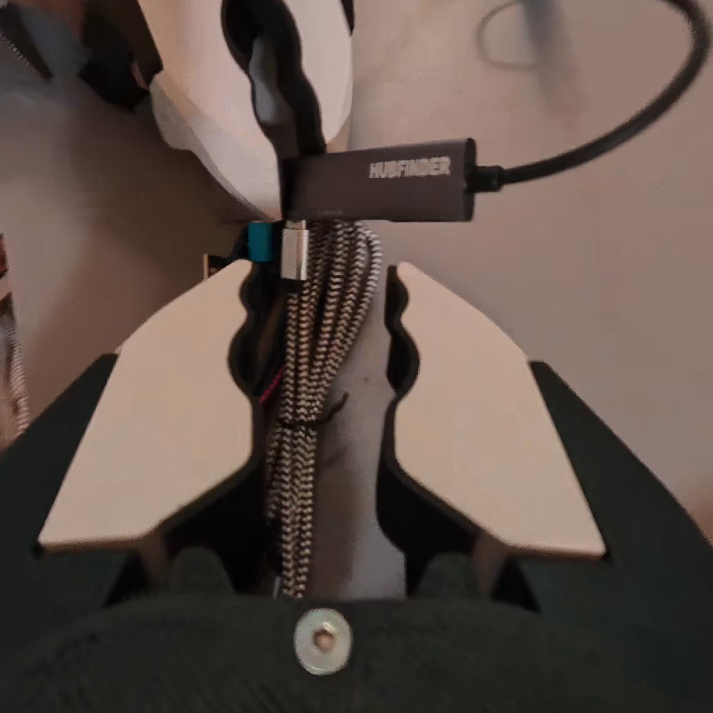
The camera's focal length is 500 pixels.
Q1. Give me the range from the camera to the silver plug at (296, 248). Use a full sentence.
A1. From the viewpoint of this photo, the silver plug at (296, 248) is 16.4 cm away.

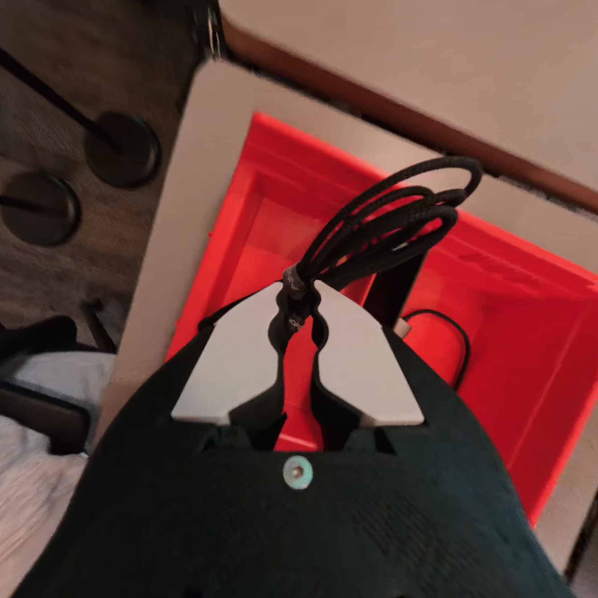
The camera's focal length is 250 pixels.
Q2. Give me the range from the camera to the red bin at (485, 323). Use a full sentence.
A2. From the viewpoint of this photo, the red bin at (485, 323) is 26.6 cm away.

